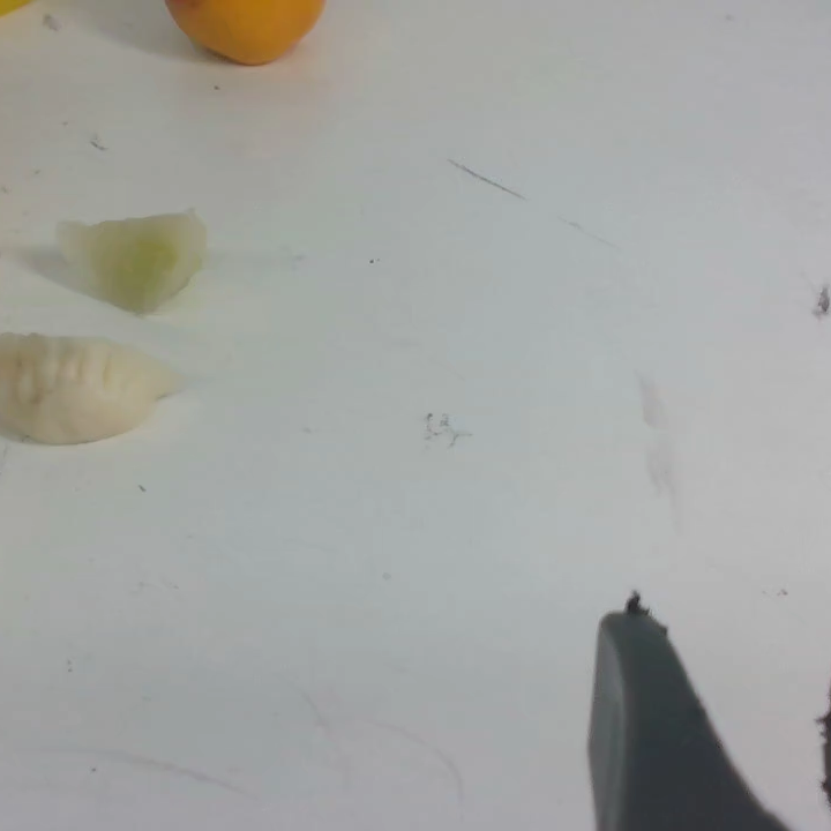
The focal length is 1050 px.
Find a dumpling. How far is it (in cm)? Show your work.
Pixel: (76, 389)
Edge pixels: (77, 444), (84, 337)
Span in the image = √((84 − 77)² + (444 − 337)²) = 107 px
True span ≈ 3.2 cm
Depth = focal length × true span / span in the image = 1050 × 3.2 / 107 = 31.4 cm
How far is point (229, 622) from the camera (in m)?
0.264
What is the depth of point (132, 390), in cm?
31.3
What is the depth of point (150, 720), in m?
0.244
